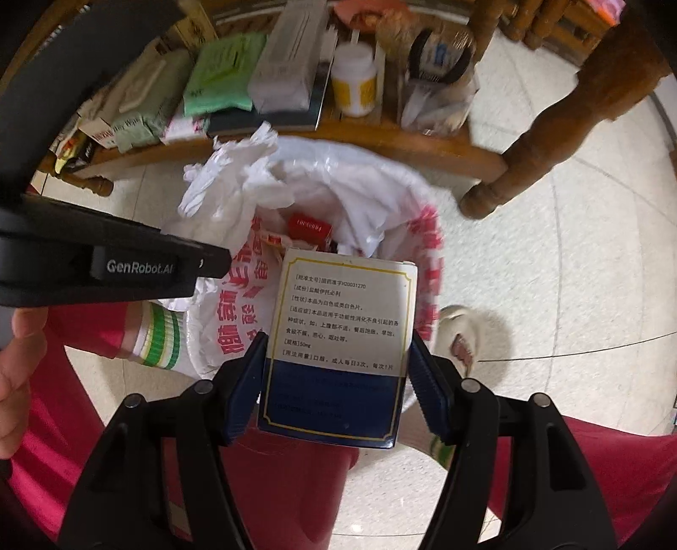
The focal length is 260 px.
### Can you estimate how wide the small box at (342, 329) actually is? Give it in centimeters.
5.7 cm

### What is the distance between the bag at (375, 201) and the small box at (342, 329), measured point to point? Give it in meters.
0.166 m

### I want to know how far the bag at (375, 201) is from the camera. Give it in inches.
9.4 in

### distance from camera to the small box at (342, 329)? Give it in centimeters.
10.3 cm

